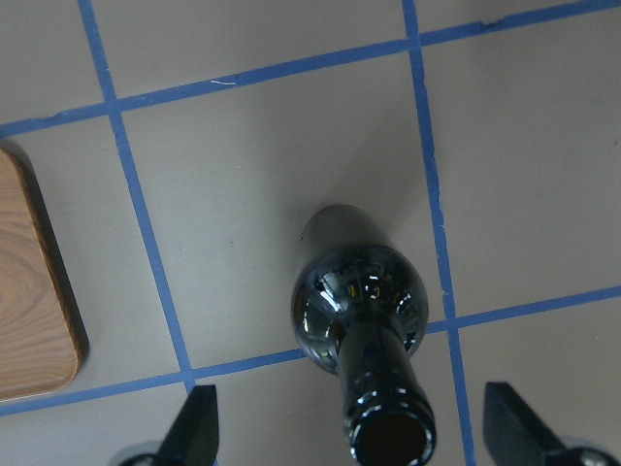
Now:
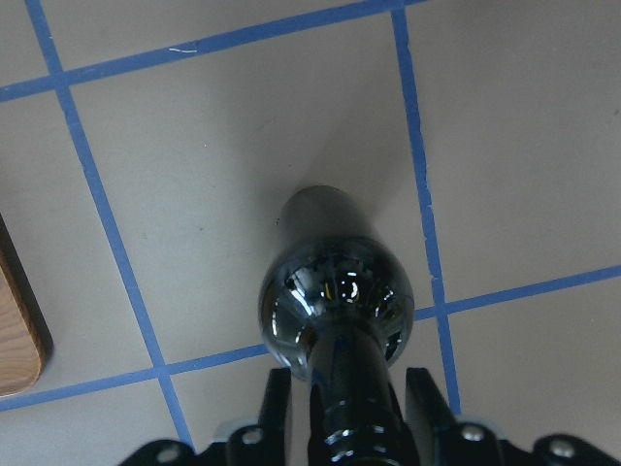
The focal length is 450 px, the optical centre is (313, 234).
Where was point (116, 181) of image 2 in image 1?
[157, 196]
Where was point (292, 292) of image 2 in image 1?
[321, 293]
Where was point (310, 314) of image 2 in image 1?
[337, 310]
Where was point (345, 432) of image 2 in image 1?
[374, 393]
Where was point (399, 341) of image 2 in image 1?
[413, 341]
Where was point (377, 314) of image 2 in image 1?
[398, 311]
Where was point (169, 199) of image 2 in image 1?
[203, 214]
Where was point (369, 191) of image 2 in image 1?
[386, 211]
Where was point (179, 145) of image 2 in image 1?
[216, 165]
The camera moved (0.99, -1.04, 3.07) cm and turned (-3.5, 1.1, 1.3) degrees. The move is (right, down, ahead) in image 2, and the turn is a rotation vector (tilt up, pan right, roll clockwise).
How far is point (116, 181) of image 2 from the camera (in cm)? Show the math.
Match in image 1: (157, 196)
Lens distortion: small
With the camera's turn undone = (157, 196) rotated by (3.5, -1.1, -1.3) degrees = (145, 171)
Disparity in x = 145 - 116 = 29 px
Pixels from centre = 145 - 313 = -168 px
Depth = (focal length * move right - pixels from centre * move ahead) / disparity = (450 * 0.99 - (-168) * 3.07) / 29 = (445.5 - (-515.76)) / 29 = 961.26 / 29 = 33.1 cm
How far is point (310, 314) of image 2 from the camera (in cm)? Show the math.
Match in image 1: (337, 310)
Lens distortion: small
With the camera's turn undone = (337, 310) rotated by (3.5, -1.1, -1.3) degrees = (330, 281)
Disparity in y = 281 - 314 = -33 px
Pixels from centre = 281 - 234 = 47 px
Depth = (focal length * move down - pixels from centre * move ahead) / disparity = (450 * (-1.04) - 47 * 3.07) / (-33) = (-468 - 144.29) / (-33) = -612.29 / (-33) = 18.6 cm
